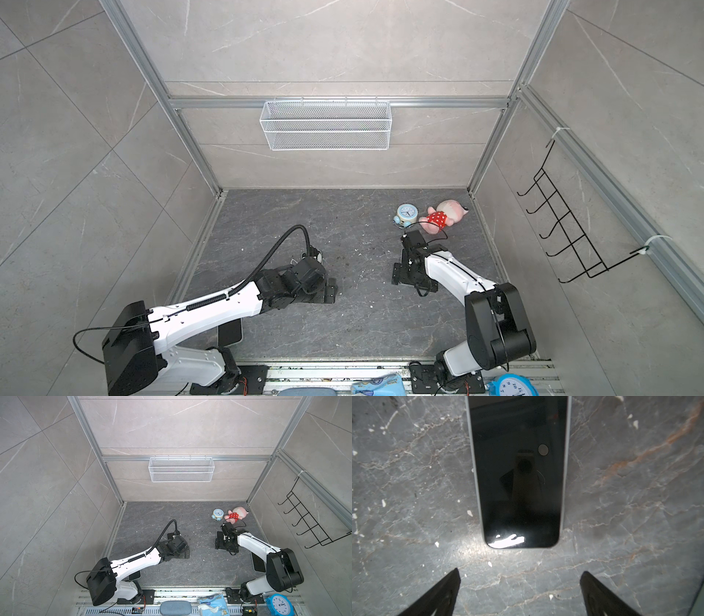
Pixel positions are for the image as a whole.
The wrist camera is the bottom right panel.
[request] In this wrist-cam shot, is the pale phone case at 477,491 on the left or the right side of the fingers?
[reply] Left.
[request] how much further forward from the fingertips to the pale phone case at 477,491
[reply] 0.044 meters.
